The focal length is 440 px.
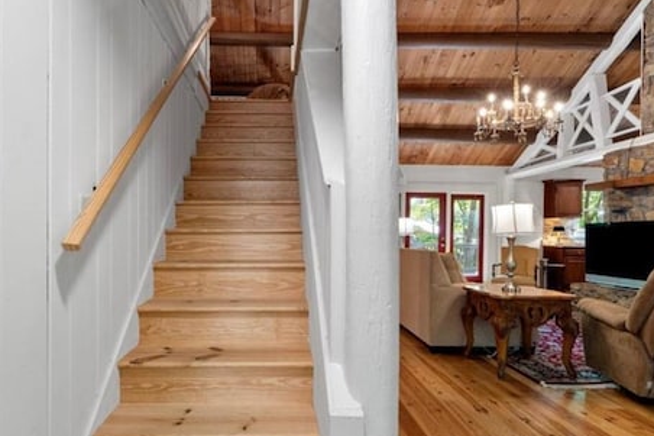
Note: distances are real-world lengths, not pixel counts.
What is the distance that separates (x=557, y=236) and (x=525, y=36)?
14.3 feet

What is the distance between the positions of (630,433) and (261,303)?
2135 millimetres

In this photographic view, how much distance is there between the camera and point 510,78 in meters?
7.19

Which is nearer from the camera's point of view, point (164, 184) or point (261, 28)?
point (164, 184)

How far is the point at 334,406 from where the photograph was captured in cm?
133

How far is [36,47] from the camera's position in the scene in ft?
3.80

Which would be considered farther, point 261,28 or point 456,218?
point 456,218

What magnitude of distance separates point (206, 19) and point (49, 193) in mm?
3440

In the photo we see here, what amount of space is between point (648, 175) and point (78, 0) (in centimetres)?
603

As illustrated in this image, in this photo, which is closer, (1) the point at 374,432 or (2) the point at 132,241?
(1) the point at 374,432

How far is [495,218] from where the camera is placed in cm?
396

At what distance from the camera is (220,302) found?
2.27m

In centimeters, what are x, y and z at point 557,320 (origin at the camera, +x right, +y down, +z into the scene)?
(174, 79, 354)

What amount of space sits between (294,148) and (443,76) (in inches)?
167

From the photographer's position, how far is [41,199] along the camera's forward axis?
1.17 meters

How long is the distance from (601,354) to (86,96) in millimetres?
3641

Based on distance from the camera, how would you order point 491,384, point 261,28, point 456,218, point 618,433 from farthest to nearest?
1. point 456,218
2. point 261,28
3. point 491,384
4. point 618,433

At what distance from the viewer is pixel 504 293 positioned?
356 centimetres

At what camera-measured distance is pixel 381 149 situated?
1.36 m

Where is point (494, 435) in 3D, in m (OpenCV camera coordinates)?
(0.88, 1.16, 2.41)

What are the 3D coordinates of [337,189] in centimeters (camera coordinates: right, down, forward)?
(3, -10, 159)

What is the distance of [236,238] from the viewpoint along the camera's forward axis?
8.83ft

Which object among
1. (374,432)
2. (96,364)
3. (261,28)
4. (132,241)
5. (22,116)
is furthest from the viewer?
(261,28)
